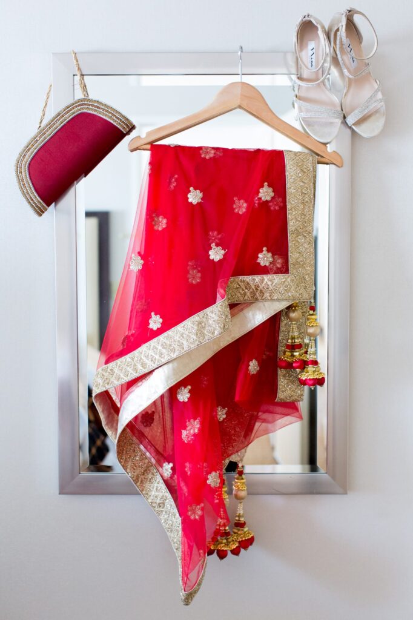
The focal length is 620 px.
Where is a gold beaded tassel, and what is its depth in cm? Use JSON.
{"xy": [223, 534], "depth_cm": 130.5}
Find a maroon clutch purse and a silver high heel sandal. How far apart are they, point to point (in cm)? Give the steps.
Maroon clutch purse: at (68, 148), depth ≈ 127.6 cm
Silver high heel sandal: at (357, 75), depth ≈ 129.7 cm
Offset in the image plane ≈ 62.4 cm
Depth offset = 129.7 - 127.6 = 2.1 cm
Distance = √(offset in the image plane² + depth offset²) = √(62.4² + 2.1²) = 62.4 cm
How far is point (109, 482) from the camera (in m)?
1.37
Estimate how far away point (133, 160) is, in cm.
135.4
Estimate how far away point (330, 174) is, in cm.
134.9
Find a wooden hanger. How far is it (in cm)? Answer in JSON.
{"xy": [249, 105], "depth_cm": 119.5}
